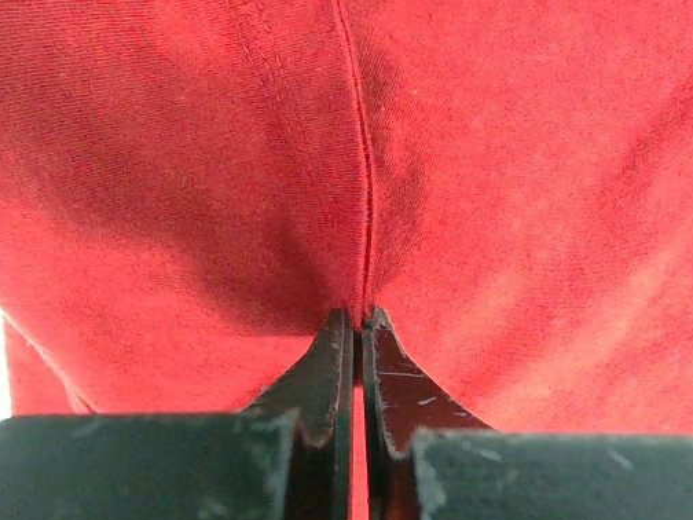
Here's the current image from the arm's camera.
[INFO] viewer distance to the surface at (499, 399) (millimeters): 166
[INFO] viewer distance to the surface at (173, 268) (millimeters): 143
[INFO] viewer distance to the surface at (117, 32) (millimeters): 122
